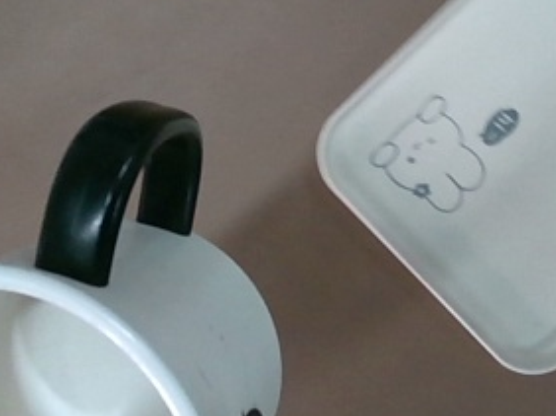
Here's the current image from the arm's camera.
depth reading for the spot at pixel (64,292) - 13.4 centimeters.
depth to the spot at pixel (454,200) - 48.8 centimeters.
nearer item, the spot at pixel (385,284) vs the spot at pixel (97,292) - The spot at pixel (97,292).
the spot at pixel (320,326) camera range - 49.7 centimeters.
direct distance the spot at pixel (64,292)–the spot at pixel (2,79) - 37.4 centimeters.
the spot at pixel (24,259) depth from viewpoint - 14.7 centimeters.
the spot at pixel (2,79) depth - 47.1 centimeters.
